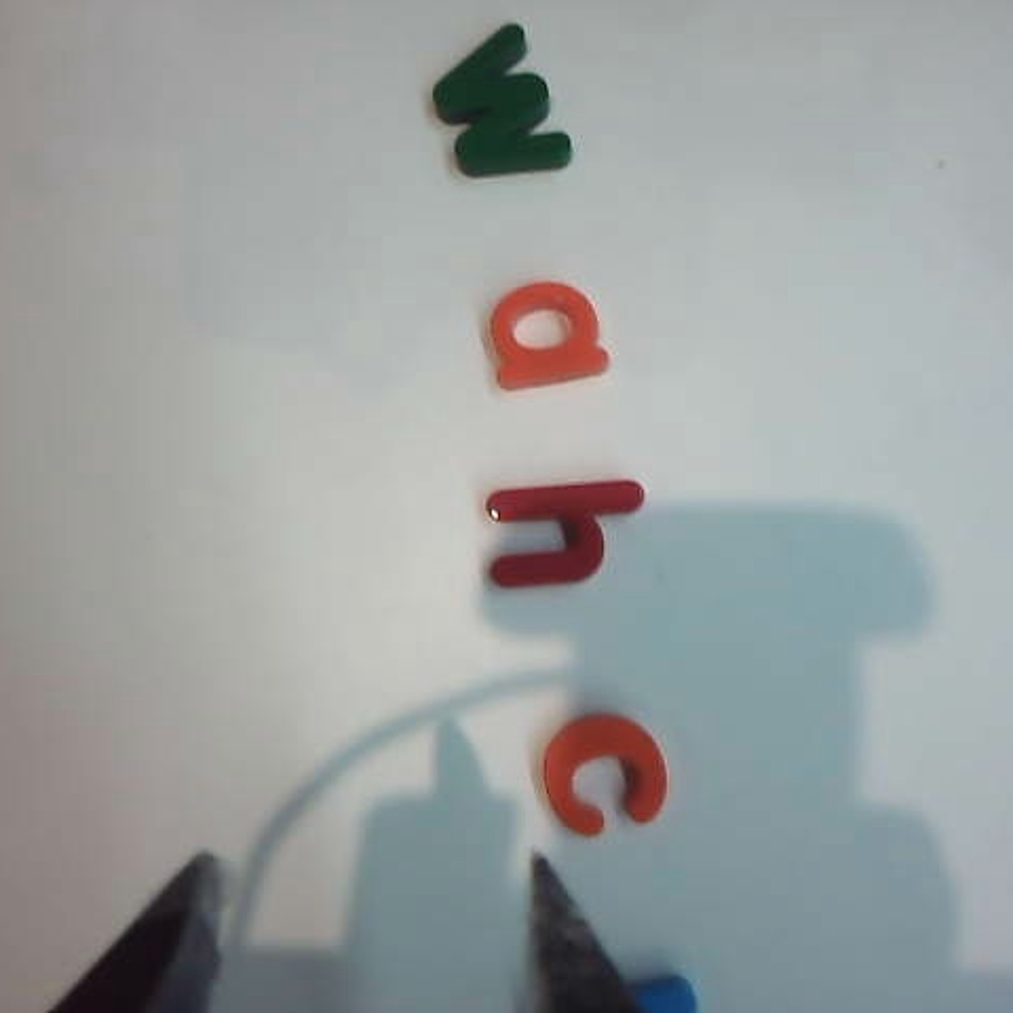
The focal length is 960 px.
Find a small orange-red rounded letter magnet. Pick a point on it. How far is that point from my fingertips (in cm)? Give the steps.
Where the fingertips would meet: pixel (371, 877), depth ≈ 9.6 cm
Small orange-red rounded letter magnet: pixel (579, 357), depth ≈ 19.9 cm
Forward = object depth - fingertip depth = 19.9 - 9.6 = 10.3 cm
Right of the fingertips ≈ 3.3 cm
Down from the fingertips ≈ -6.7 cm
Total distance = √(forward² + right² + down²) = √(10.3² + 3.3² + (-6.7)²) = 12.7 cm
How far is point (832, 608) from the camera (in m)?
0.19
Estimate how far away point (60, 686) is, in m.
0.21
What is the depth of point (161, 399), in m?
0.21
